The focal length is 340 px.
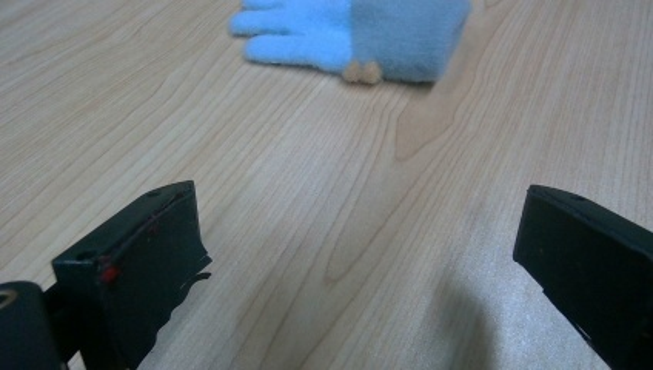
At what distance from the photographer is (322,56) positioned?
0.168m

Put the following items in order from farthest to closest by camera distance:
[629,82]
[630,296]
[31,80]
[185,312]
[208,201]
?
[31,80] > [629,82] > [208,201] > [185,312] > [630,296]

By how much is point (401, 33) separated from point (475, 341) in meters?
0.132

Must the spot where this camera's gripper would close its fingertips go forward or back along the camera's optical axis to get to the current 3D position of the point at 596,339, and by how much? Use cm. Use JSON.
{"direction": "back", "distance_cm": 4.5}

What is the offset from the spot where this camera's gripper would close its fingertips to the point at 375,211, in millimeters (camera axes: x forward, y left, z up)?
(14, -9, -3)

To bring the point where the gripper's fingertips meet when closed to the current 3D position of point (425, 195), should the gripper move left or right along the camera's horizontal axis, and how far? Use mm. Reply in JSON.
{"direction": "right", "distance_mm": 29}

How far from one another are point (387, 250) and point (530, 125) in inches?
3.52

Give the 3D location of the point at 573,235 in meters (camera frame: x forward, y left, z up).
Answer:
(0.071, -0.053, -0.011)

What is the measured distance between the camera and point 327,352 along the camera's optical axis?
0.102 meters

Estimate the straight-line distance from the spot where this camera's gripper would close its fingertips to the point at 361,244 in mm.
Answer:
16

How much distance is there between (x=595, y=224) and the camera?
6.6 centimetres

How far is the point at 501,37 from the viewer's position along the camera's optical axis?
0.597ft

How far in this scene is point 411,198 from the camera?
0.428ft

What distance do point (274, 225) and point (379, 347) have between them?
5.5 centimetres

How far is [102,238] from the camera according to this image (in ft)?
0.201

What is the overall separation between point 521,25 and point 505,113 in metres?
0.073

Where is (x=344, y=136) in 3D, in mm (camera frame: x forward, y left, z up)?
(149, -8, 22)

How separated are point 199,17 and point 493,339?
22.7 centimetres

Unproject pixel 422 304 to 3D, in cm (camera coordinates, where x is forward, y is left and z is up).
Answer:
(10.8, -3.1, -3.9)

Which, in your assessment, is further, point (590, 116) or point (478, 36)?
point (478, 36)

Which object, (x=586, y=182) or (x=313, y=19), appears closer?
(x=586, y=182)

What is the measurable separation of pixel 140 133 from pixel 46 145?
4.5 centimetres

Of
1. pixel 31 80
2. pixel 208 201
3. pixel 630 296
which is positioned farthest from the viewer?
pixel 31 80

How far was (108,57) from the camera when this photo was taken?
191mm

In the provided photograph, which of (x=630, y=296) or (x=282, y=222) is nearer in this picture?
(x=630, y=296)

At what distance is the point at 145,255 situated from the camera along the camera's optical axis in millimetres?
66

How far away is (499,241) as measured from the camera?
0.119 m
